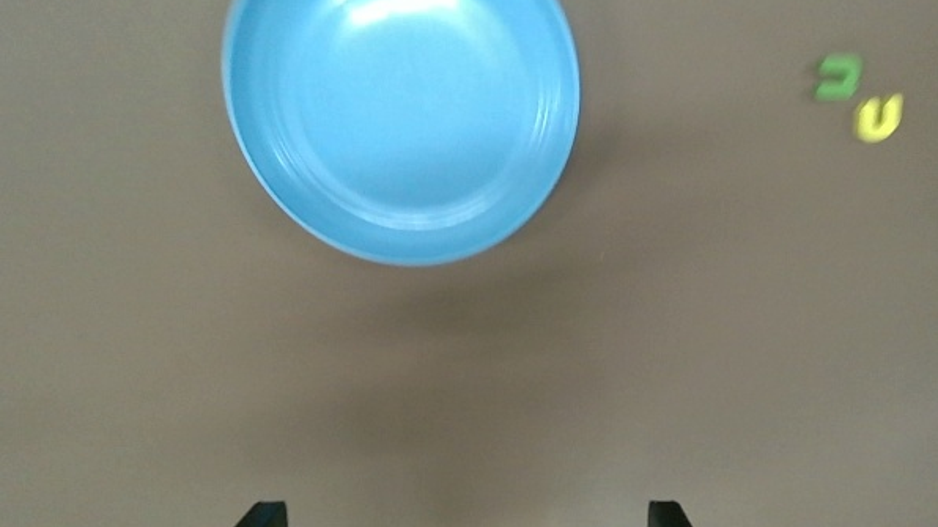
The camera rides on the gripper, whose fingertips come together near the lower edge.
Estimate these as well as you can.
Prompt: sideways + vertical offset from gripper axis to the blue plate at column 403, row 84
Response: Left by 5.2 centimeters, up by 16.2 centimeters

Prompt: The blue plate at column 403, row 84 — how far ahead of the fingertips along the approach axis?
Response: 21.0 centimeters

